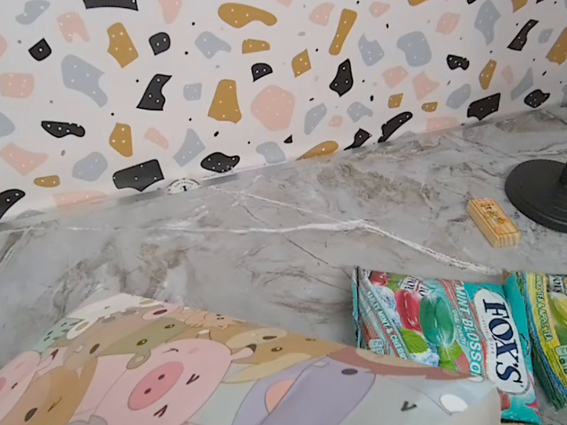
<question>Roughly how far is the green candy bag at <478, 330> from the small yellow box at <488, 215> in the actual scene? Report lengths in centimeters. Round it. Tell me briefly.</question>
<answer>It's about 18 cm.</answer>
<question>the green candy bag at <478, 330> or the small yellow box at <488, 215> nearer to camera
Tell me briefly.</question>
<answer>The green candy bag.</answer>
